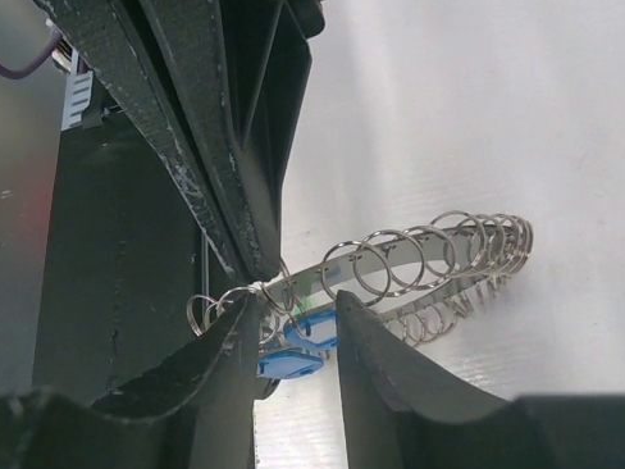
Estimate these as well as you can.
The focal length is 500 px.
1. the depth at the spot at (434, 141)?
31.9 centimeters.
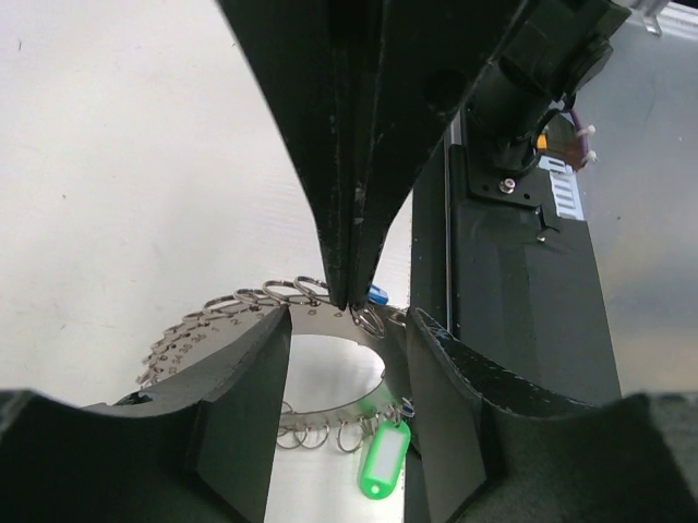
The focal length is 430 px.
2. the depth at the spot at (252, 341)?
11.0 centimeters.
